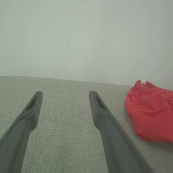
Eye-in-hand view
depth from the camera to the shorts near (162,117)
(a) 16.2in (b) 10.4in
b
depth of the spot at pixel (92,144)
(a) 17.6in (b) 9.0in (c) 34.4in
b
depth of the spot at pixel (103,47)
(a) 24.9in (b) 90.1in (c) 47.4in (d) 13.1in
a
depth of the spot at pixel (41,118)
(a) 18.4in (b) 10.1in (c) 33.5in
b
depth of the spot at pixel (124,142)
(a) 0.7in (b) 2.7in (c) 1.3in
b
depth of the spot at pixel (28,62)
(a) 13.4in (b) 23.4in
b
